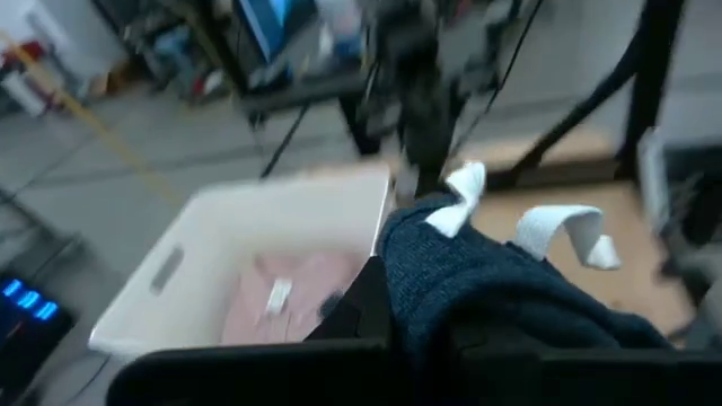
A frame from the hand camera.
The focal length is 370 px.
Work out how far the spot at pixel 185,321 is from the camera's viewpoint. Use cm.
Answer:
57.6
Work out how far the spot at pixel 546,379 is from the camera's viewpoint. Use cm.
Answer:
3.6
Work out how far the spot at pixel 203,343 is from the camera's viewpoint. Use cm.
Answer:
59.7
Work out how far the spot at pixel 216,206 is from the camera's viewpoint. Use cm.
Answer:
65.6
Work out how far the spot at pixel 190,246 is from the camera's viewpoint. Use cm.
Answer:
60.6
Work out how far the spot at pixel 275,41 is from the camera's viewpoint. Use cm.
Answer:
96.2
